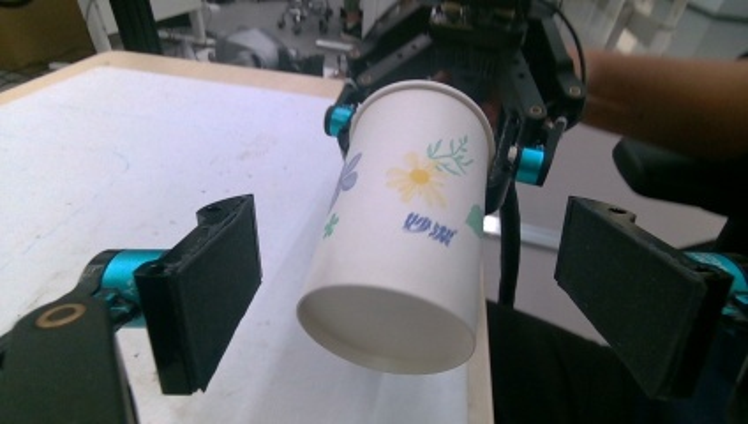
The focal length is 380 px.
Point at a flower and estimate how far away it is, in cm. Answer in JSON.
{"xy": [418, 181], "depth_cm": 11.0}
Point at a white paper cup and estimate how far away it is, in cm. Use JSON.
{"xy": [390, 301], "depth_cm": 8.0}
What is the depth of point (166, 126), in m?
0.409
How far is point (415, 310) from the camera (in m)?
0.080
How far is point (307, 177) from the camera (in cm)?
35.5
